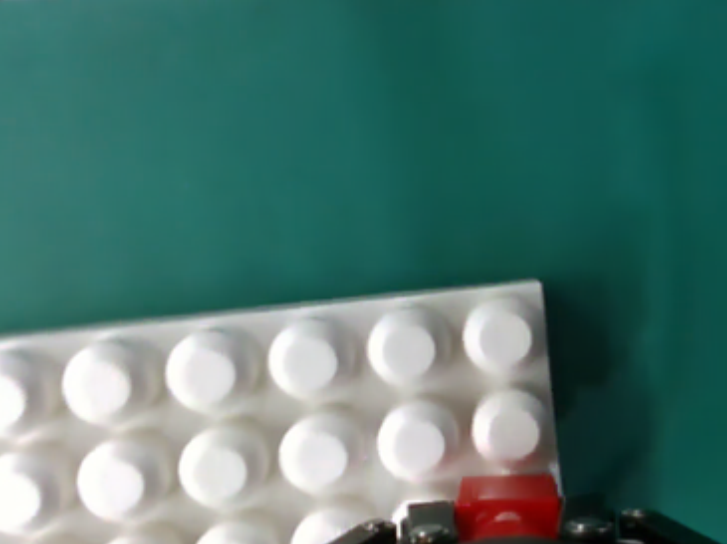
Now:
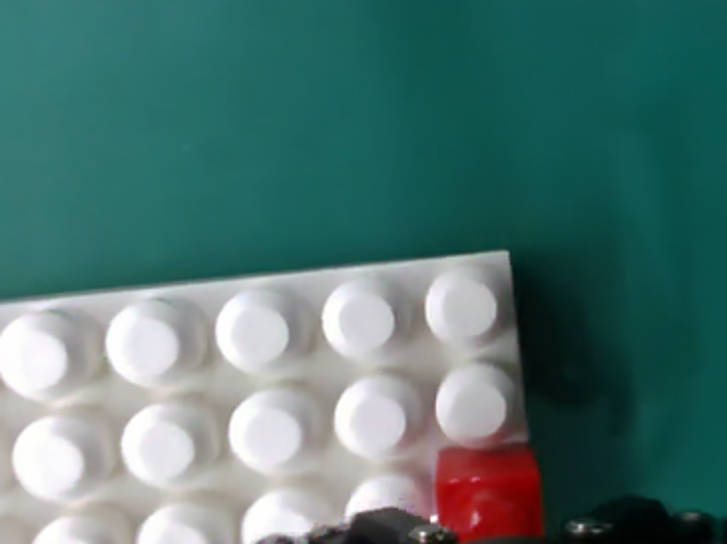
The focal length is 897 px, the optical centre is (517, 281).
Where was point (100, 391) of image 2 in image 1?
[158, 416]
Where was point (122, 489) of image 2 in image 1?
[177, 509]
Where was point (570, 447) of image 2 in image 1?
[600, 466]
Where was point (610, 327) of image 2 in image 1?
[638, 351]
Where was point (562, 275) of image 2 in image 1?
[592, 302]
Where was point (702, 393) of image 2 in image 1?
out of view
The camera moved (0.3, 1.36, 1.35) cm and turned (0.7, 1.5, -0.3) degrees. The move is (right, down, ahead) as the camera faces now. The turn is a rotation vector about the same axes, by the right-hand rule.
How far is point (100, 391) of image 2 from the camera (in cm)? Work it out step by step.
Same point in image 1: (158, 416)
Lens distortion: small
Without the rotation = (158, 416) rotated by (-0.7, -1.5, 0.3) degrees = (129, 427)
Disparity in y = 427 - 391 = 36 px
Pixels from centre = 427 - 281 = 146 px
Depth = (focal length * move down - pixels from centre * move ahead) / disparity = (897 * 1.36 - 146 * 1.35) / 36 = (1219.92 - 197.1) / 36 = 1022.82 / 36 = 28.4 cm
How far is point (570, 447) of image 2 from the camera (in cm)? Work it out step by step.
Same point in image 1: (600, 466)
Lens distortion: small
Without the rotation = (600, 466) rotated by (-0.7, -1.5, 0.3) degrees = (576, 477)
Disparity in y = 477 - 447 = 30 px
Pixels from centre = 477 - 281 = 196 px
Depth = (focal length * move down - pixels from centre * move ahead) / disparity = (897 * 1.36 - 196 * 1.35) / 30 = (1219.92 - 264.6) / 30 = 955.32 / 30 = 31.8 cm
